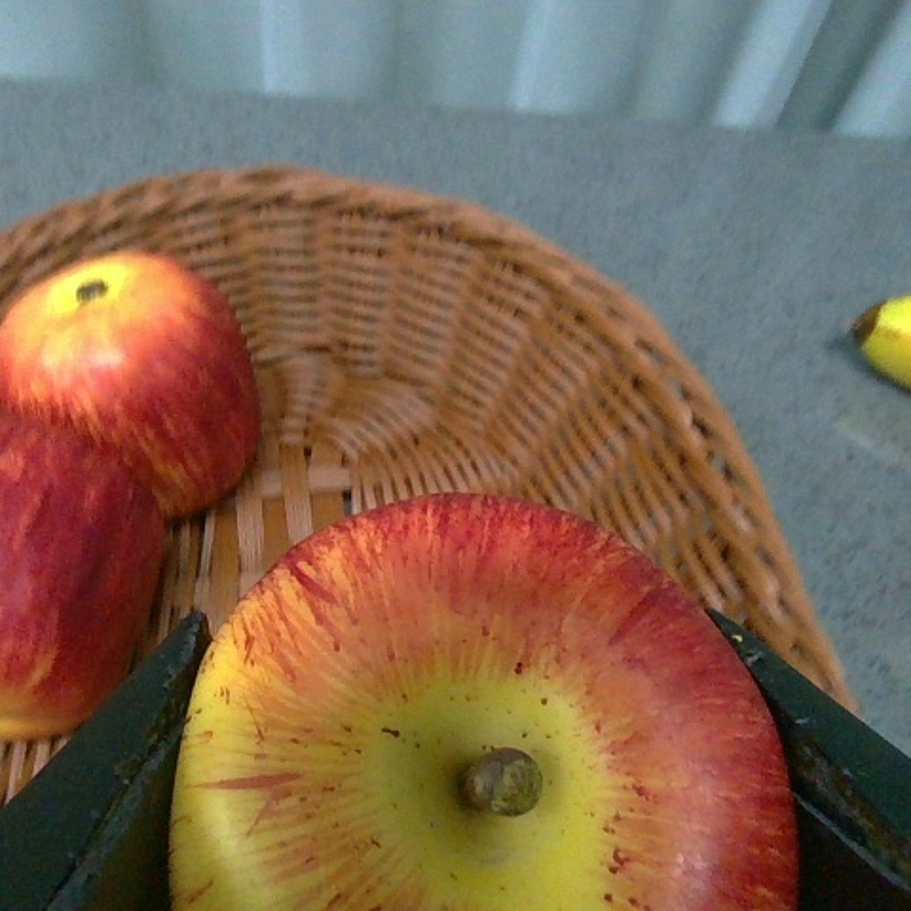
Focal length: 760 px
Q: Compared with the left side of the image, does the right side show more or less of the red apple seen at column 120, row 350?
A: Less
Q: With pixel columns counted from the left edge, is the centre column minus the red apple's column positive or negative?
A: Positive
